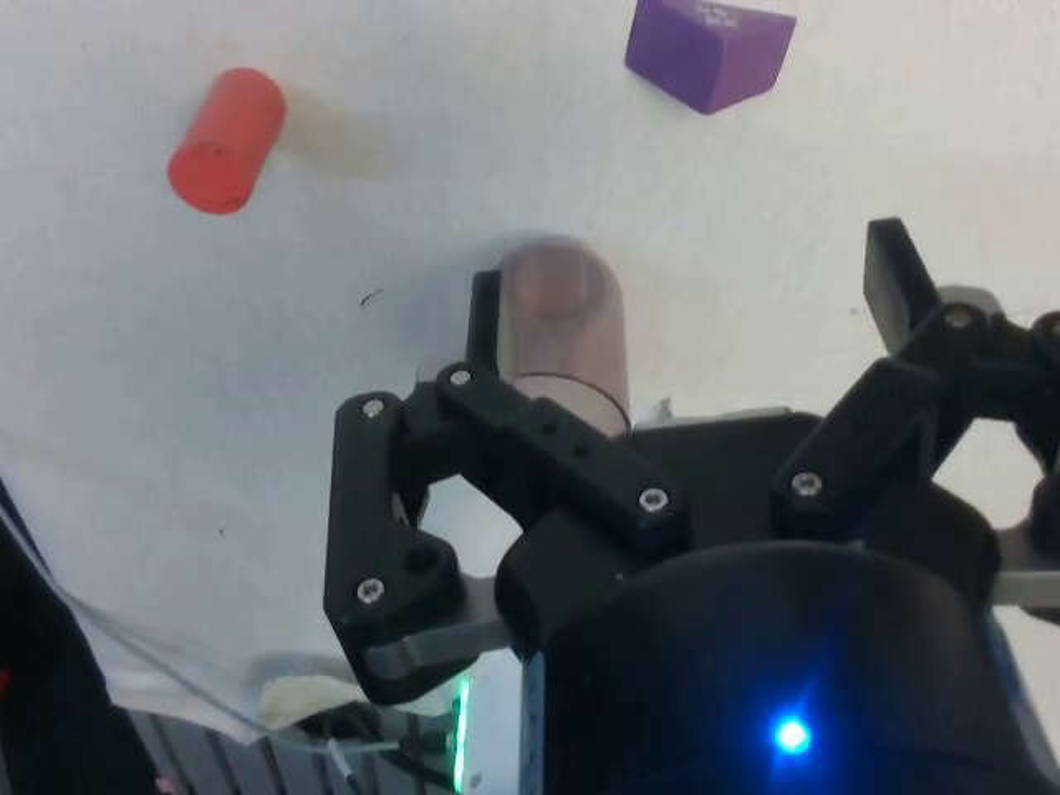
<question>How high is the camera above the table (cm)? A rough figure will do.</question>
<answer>approx. 37 centimeters</answer>
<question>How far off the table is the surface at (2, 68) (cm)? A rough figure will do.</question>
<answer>approx. 0 centimeters</answer>
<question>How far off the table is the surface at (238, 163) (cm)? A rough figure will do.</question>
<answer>approx. 6 centimeters</answer>
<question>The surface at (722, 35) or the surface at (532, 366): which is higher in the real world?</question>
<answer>the surface at (532, 366)</answer>
